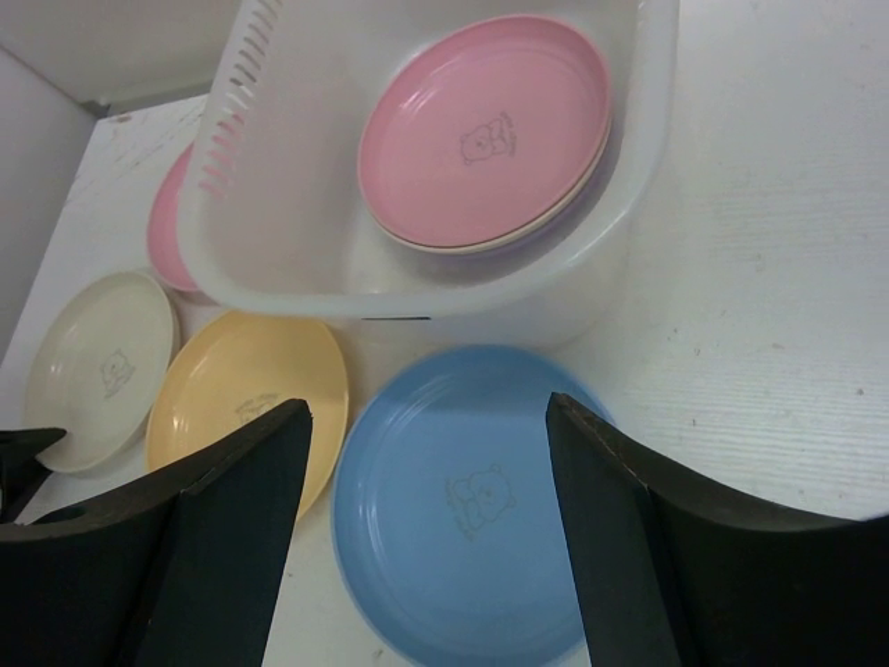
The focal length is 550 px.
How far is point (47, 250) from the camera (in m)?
0.67
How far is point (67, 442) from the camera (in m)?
0.52
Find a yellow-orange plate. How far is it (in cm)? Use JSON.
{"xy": [245, 364], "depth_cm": 47.1}
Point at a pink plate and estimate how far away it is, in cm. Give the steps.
Location: (486, 131)
Opposite edges: (371, 212), (598, 52)
Apparent size = √((598 - 371)² + (212 - 52)²) = 278 px
True size ≈ 19.9 cm
Distance from the camera = focal length × true size / apparent size = 550 × 19.9 / 278 = 39.4 cm
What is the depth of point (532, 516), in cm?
34.3
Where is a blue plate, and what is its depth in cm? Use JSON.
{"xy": [449, 538], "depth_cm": 35.8}
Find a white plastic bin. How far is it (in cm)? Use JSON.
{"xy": [279, 235], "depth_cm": 40.5}
